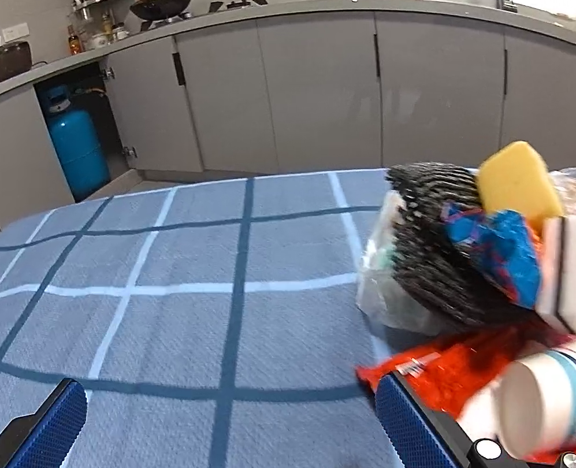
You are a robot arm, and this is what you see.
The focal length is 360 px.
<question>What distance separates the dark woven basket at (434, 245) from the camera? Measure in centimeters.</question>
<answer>Roughly 20.1 cm from the viewpoint.</answer>
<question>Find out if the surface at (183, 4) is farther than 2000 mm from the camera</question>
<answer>no</answer>
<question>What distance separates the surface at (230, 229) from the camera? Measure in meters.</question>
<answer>It's roughly 0.374 m from the lens.</answer>
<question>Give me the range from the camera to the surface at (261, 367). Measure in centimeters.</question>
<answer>Estimated at 22.6 cm.</answer>
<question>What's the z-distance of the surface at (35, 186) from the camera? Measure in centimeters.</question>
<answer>Approximately 123.9 cm.</answer>
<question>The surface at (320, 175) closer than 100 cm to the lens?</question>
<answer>yes</answer>
